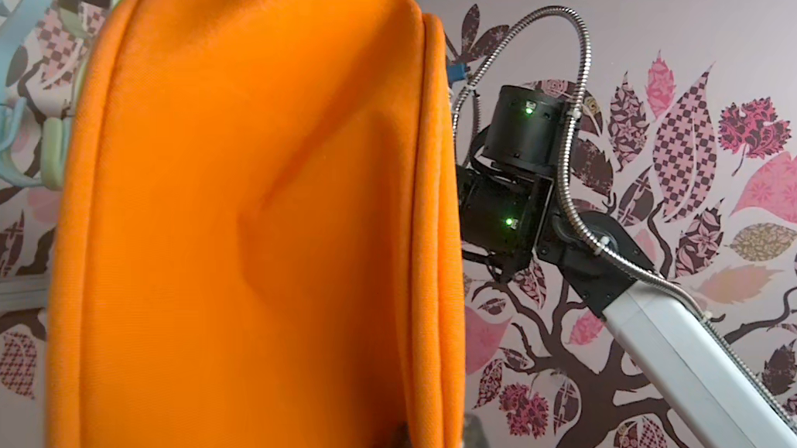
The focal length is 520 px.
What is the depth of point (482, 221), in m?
0.41
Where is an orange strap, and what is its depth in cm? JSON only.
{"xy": [259, 284], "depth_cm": 9.6}
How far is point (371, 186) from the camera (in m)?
0.10
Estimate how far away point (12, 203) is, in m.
0.58
